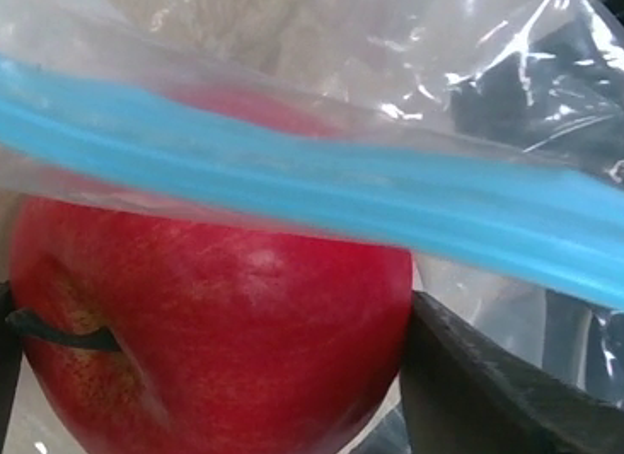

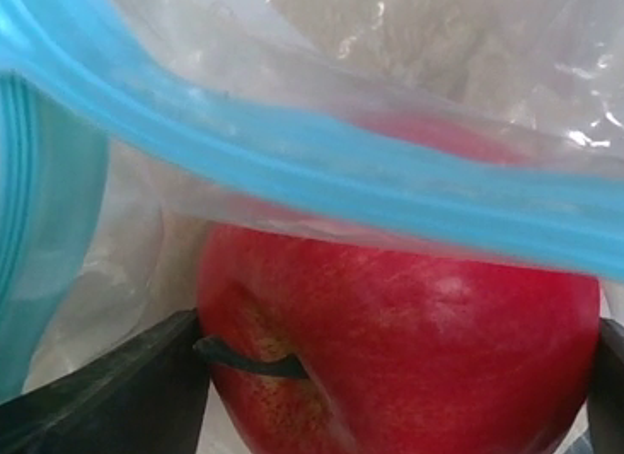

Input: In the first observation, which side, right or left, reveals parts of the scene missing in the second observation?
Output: Right.
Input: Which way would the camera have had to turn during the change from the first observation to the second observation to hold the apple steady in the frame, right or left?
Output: Right.
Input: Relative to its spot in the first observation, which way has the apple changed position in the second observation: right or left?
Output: Right.
